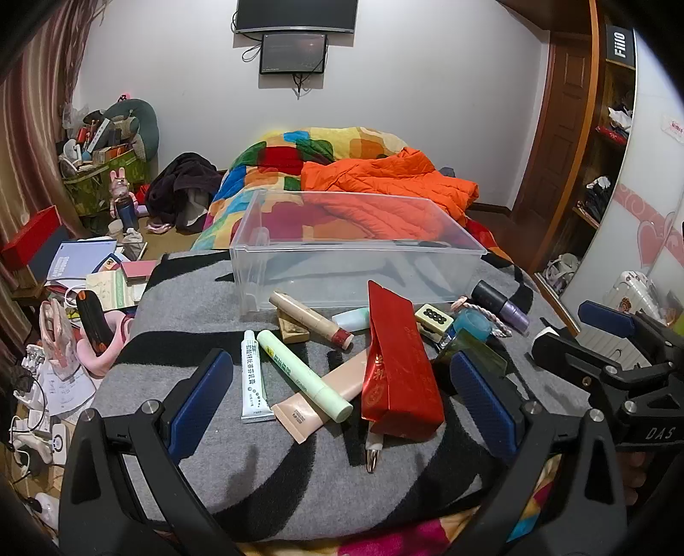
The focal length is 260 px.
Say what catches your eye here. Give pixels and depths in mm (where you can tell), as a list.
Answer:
- wardrobe (599, 171)
- clear plastic bin (355, 273)
- beige tube (346, 379): 189 mm
- colourful quilt (274, 171): 789 mm
- red pouch (398, 377): 155 mm
- pale green tube (306, 377): 174 mm

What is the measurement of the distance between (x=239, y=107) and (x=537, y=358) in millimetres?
1865

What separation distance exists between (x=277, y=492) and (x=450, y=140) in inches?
86.88

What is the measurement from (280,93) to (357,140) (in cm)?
92.6

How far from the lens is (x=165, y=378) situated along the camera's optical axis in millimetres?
169

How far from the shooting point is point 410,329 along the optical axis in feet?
0.704

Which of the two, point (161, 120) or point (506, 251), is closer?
point (161, 120)

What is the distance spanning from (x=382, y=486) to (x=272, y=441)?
0.079m

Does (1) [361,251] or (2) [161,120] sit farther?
(2) [161,120]

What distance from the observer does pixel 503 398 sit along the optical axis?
6.5cm

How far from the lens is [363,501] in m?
0.118

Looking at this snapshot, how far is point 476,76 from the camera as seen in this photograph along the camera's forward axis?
1.372 meters

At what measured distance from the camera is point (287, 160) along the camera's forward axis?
815 millimetres

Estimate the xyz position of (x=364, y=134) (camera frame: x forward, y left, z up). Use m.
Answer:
(0.906, -0.087, 0.546)

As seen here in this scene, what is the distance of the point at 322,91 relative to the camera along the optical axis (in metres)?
1.399

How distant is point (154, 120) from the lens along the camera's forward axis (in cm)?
117.9

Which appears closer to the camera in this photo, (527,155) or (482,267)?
(482,267)

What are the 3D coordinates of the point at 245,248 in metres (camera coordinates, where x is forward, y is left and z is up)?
(0.209, 0.081, 0.024)
